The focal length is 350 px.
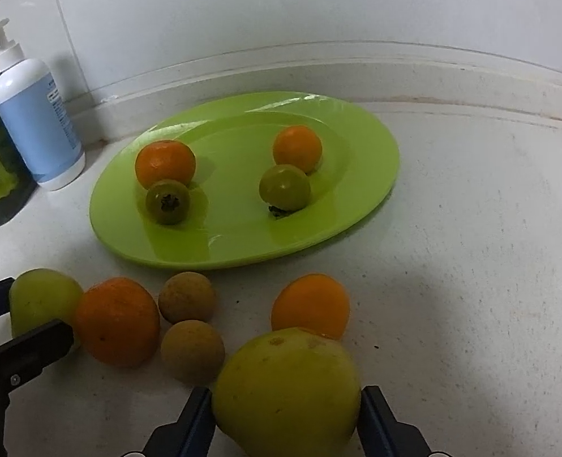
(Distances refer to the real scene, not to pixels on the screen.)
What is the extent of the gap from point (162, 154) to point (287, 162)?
0.083 meters

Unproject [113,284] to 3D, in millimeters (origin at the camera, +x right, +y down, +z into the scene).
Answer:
(-75, 22, 142)

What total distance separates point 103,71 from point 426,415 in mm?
398

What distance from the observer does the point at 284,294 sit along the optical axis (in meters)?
0.143

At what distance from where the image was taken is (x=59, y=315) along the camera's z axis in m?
0.138

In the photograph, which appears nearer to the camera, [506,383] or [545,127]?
[506,383]

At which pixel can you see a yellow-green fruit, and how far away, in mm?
(287, 398), 88 mm

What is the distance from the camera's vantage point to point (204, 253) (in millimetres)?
174

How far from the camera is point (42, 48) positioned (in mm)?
275

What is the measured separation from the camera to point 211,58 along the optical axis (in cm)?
31.8

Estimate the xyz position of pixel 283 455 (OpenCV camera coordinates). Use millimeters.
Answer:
(1, 65, 85)

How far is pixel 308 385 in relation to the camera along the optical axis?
0.090 m

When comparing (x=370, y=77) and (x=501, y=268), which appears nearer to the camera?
(x=501, y=268)

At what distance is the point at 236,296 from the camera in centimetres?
17.4

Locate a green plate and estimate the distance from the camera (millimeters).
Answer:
[360,183], 206 millimeters

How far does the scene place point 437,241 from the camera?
0.615 ft

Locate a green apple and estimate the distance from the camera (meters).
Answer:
[41,299], 0.135 meters

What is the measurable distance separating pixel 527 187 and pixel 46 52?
0.469 meters

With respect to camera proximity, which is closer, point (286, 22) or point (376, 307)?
point (376, 307)
